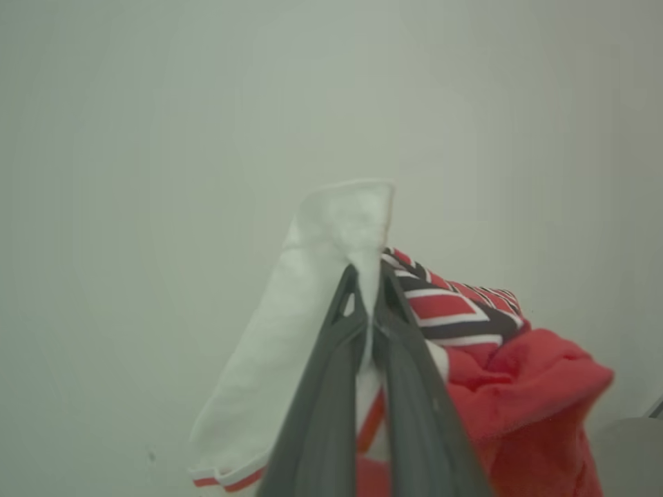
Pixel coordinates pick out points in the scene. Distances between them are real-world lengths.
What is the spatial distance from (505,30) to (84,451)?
2.625 feet

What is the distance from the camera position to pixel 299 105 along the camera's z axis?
0.41 m

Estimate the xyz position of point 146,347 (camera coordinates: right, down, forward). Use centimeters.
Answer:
(-19.5, 10.5, 36.9)

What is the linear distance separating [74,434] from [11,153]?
0.28 metres

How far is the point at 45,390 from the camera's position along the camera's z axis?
1.109 feet

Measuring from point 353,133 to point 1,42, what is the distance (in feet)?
1.19

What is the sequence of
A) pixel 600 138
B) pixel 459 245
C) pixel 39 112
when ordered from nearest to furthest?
1. pixel 39 112
2. pixel 459 245
3. pixel 600 138

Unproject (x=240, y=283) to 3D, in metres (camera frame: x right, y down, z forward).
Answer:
(-0.105, 0.040, 0.401)

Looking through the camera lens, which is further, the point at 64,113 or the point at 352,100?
the point at 352,100

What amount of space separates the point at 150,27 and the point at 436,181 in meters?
0.40

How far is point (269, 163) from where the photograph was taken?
1.339 feet

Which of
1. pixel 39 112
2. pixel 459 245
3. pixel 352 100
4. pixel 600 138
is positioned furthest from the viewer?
pixel 600 138

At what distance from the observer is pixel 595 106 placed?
2.034 feet

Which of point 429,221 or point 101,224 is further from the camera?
point 429,221

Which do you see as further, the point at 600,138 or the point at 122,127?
the point at 600,138

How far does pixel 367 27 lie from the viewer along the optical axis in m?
0.44

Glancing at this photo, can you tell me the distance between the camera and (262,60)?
1.292 ft

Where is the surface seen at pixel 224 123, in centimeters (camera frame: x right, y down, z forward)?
(-12.2, -14.3, 38.7)

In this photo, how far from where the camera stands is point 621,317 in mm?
669

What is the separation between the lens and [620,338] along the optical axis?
66.9 cm

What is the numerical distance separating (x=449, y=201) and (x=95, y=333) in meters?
0.47

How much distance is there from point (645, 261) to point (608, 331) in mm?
224

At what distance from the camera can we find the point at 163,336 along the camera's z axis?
0.37 m
